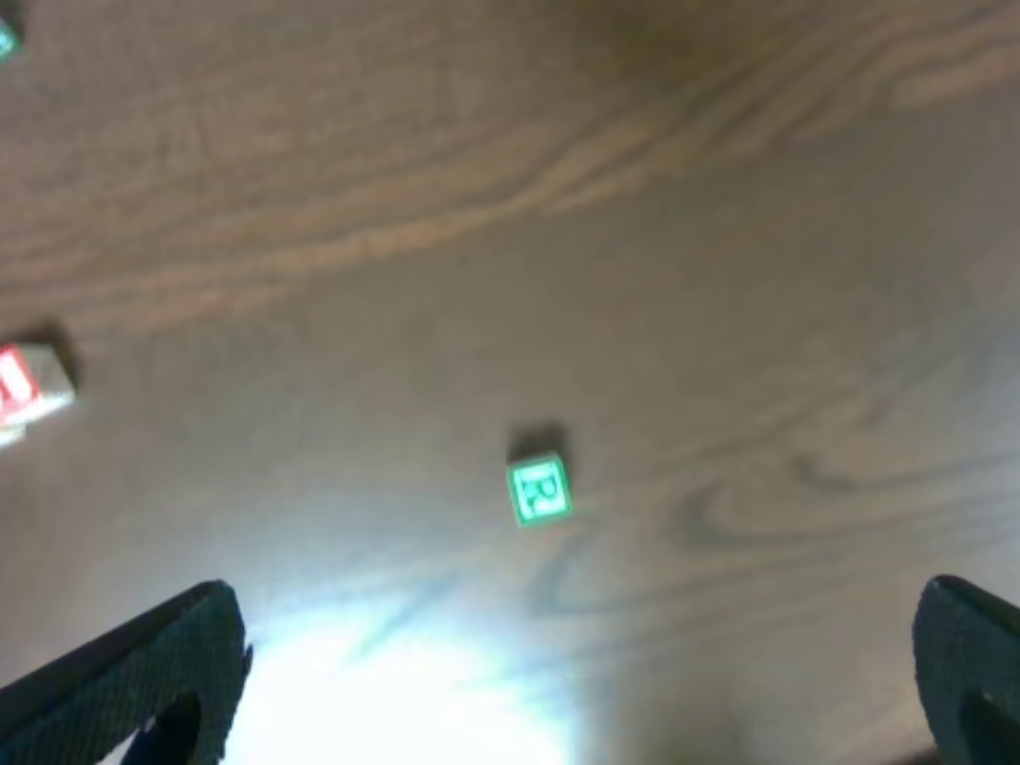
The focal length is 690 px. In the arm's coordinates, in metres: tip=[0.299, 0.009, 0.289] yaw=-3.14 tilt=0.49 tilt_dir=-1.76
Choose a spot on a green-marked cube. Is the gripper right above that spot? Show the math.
Green-marked cube: at (538, 481)
Going straight down, the gripper lands at: (517, 470)
Gap right in the picture ≈ 0.011 m
Gap up in the picture ≈ -0.006 m
Picture right, in the arm's axes = (cos(yaw), sin(yaw)) = (cos(-3.14), sin(-3.14)) = (-1.000, -0.002)
Picture up, in the arm's axes = (-sin(yaw), cos(yaw)) = (0.002, -1.000)
Move = gap right * picture right + gap up * picture up = 0.011 * (-1.000, -0.002) + (-0.006) * (0.002, -1.000) = (-0.011, 0.006) m
Target = tip + move = (0.299, 0.009) + (-0.011, 0.006) = (0.288, 0.015) m
Length of the move = sqrt((-0.011)^2 + 0.006^2) = 0.013 m
Lined up (within 0.02 m)? 0.013 < 0.02, so yes
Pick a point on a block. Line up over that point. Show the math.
Block: at (13, 385)
Going straight down, the gripper lands at: (517, 470)
Gap right in the picture ≈ -0.251 m
Gap up in the picture ≈ 0.040 m
Picture right, in the arm's axes = (cos(yaw), sin(yaw)) = (cos(-3.14), sin(-3.14)) = (-1.000, -0.002)
Picture up, in the arm's axes = (-sin(yaw), cos(yaw)) = (0.002, -1.000)
Move = gap right * picture right + gap up * picture up = -0.251 * (-1.000, -0.002) + 0.040 * (0.002, -1.000) = (0.251, -0.039) m
Target = tip + move = (0.299, 0.009) + (0.251, -0.039) = (0.550, -0.030) m
Length of the move = sqrt(0.251^2 + (-0.039)^2) = 0.254 m
Lined up to begin with (within 0.02 m)? 0.254 >= 0.02, so no
